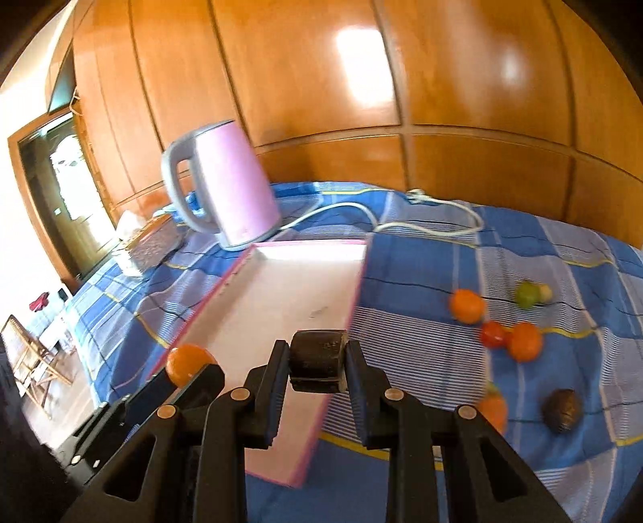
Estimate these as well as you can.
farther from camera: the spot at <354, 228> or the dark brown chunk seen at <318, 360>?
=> The spot at <354, 228>
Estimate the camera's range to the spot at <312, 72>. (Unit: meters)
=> 0.379 m
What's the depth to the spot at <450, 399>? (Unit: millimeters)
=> 171 mm
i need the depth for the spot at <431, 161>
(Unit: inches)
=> 16.5 in
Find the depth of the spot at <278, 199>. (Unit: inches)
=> 23.3 in
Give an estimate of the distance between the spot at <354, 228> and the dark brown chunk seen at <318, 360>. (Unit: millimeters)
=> 314 mm
